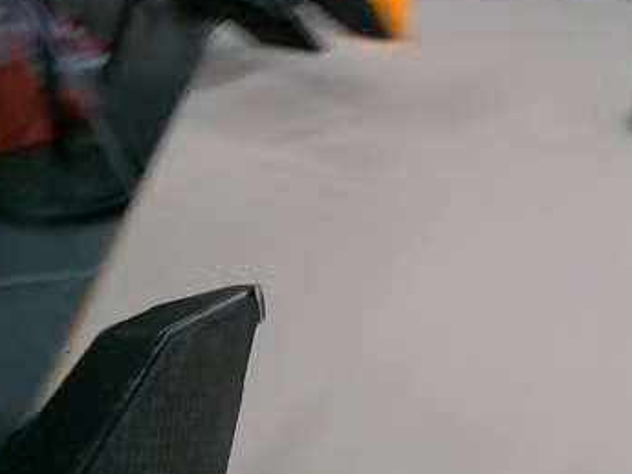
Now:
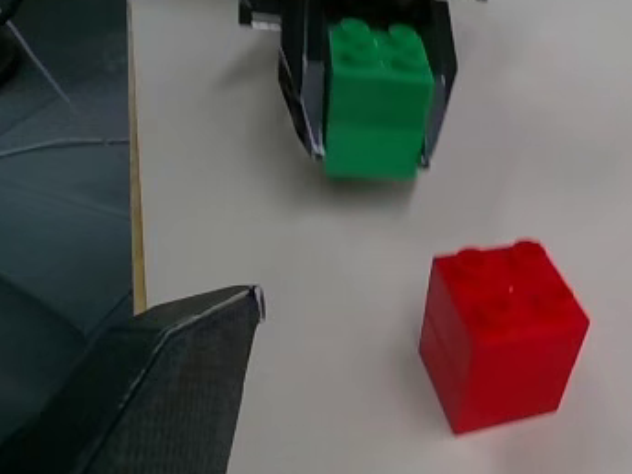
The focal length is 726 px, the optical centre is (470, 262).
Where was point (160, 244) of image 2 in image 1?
hidden
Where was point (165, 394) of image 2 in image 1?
on the gripper
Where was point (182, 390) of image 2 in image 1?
on the gripper
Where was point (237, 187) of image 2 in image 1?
hidden
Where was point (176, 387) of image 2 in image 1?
on the gripper
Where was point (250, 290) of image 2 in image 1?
on the gripper
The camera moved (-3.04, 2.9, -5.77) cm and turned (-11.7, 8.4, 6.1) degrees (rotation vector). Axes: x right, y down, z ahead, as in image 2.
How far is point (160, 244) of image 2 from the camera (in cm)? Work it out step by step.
Same point in image 1: hidden, so can't triangulate
Estimated depth: about 22.6 cm
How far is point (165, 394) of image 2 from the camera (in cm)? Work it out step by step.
Same point in image 1: it moves with the camera, so can't triangulate
Estimated depth: about 7.0 cm
